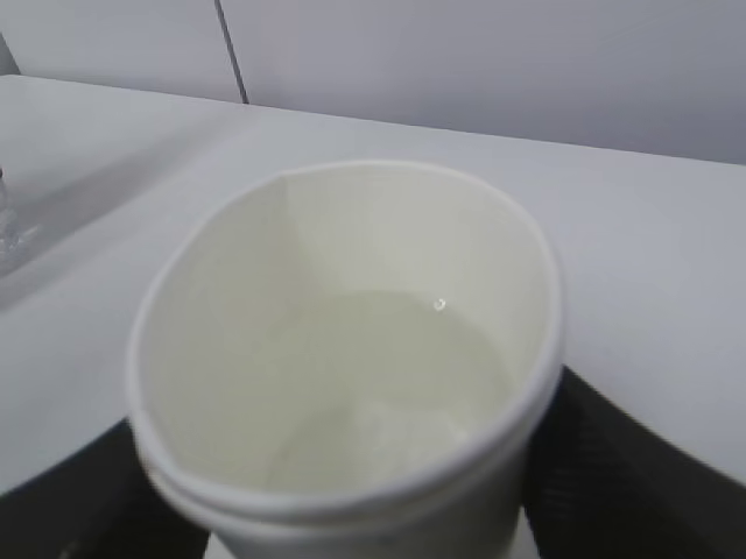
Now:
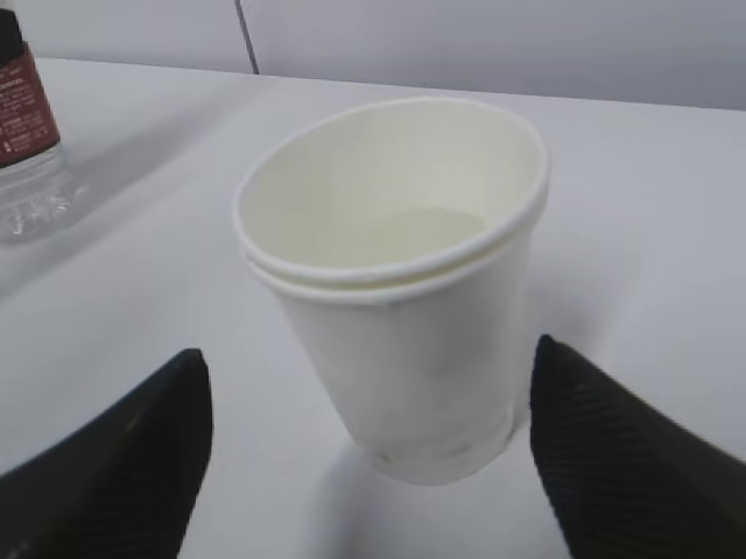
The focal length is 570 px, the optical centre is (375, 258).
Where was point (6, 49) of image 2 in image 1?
out of view
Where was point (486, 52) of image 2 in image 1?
[489, 88]
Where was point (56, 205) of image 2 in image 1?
out of view
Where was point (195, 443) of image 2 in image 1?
on the gripper
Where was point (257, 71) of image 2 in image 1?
[244, 97]
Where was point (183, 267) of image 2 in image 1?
[112, 339]
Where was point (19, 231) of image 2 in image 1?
out of view
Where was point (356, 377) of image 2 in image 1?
out of view
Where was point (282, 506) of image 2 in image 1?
out of view
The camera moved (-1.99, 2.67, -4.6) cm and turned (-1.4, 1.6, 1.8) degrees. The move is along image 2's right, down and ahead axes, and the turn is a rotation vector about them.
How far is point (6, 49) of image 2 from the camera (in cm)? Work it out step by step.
Same point in image 1: out of view, so can't triangulate
Estimated depth ≈ 26.0 cm
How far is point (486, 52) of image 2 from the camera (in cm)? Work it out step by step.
Same point in image 1: (489, 88)
Lens distortion: small
With the camera's turn undone = (489, 88) rotated by (1.4, -1.6, -1.8) degrees = (468, 70)
Disparity in x = 468 - 486 = -18 px
Pixels from centre = 468 - 375 = 93 px
Depth = (focal length * move right - pixels from centre * move ahead) / disparity = (570 * (-1.99) - 93 * (-4.6)) / (-18) = (-1134.3 - (-427.8)) / (-18) = -706.5 / (-18) = 39.2 cm
